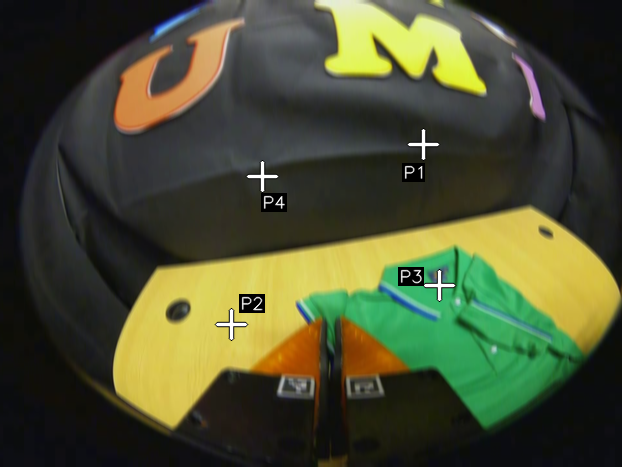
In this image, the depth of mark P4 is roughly 12.1 inches.
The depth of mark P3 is 9.1 inches.
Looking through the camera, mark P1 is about 11.2 inches away.
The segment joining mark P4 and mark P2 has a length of 9.7 inches.
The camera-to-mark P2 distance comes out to 9.2 inches.
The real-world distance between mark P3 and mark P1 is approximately 10.2 inches.
